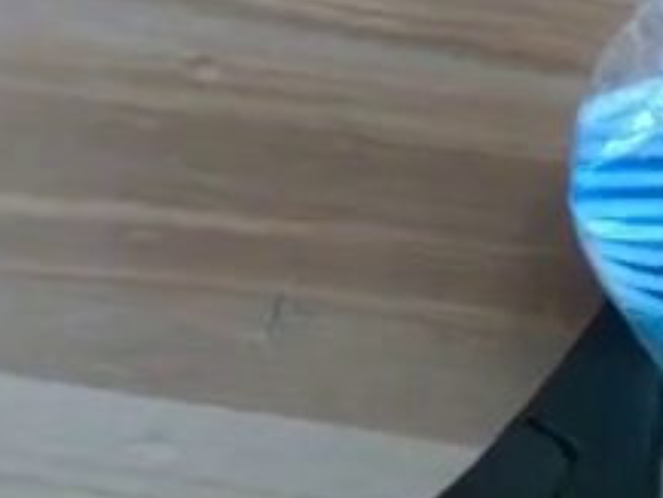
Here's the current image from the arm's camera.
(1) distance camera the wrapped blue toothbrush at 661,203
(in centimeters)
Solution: 8.5 centimeters, roughly.
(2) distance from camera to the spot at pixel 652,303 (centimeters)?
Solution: About 8.8 centimeters from the camera.
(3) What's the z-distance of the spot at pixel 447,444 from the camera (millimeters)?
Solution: Close to 113 millimeters.
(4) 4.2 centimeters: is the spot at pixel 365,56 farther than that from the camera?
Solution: yes
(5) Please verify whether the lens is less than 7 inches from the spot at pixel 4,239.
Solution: yes
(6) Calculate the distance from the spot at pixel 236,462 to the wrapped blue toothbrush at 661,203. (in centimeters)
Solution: That's roughly 5.9 centimeters.
